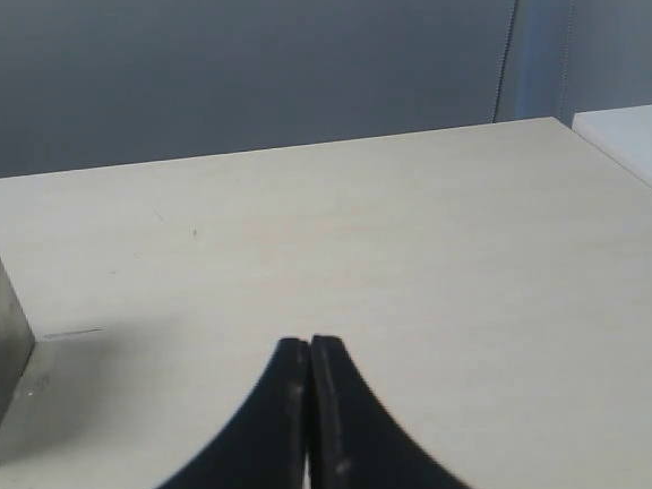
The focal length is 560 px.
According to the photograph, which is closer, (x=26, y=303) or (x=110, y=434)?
(x=110, y=434)

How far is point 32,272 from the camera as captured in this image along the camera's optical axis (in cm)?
49.5

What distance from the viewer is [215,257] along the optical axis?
19.49 inches

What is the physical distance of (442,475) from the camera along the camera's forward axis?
0.071 m

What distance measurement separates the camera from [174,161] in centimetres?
66.6

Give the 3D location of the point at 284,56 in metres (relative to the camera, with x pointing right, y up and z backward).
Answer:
(-0.064, 0.291, -0.852)

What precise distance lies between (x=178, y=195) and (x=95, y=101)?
35.0cm

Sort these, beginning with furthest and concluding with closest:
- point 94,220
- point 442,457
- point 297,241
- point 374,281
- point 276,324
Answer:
point 94,220 > point 297,241 > point 374,281 > point 276,324 > point 442,457

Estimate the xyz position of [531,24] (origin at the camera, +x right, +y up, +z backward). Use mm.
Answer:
(331, 356, -906)

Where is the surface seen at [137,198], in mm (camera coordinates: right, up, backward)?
(-202, 49, -595)

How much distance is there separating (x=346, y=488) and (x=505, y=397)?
1.029 ft

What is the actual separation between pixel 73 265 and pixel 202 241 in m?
0.115

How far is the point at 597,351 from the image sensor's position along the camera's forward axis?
38.0 cm

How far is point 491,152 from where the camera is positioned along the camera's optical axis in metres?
0.629

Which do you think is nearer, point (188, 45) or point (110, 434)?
point (110, 434)

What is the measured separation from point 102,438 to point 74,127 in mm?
644

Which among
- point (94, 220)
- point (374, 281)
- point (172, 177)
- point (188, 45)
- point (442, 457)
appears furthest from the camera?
point (188, 45)

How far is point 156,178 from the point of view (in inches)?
24.90

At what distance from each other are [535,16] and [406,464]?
97.1cm

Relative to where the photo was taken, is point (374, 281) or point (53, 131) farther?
point (53, 131)

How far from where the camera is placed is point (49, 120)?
0.844 m

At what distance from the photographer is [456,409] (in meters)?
0.348

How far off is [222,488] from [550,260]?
0.443 m
